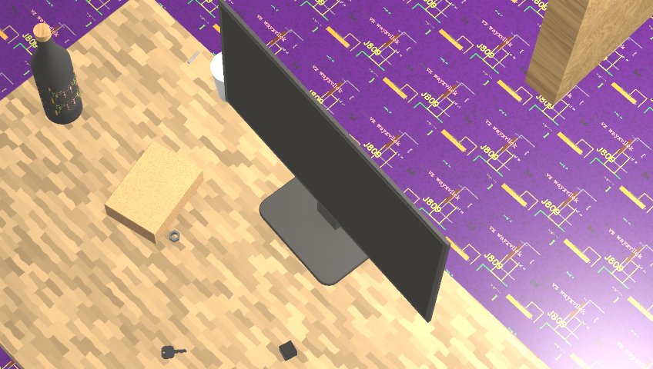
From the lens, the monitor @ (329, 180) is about 2.72 meters away.
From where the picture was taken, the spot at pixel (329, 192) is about 2.76 meters away.
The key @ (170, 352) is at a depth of 2.81 meters.
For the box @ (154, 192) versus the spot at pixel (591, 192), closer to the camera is the box @ (154, 192).
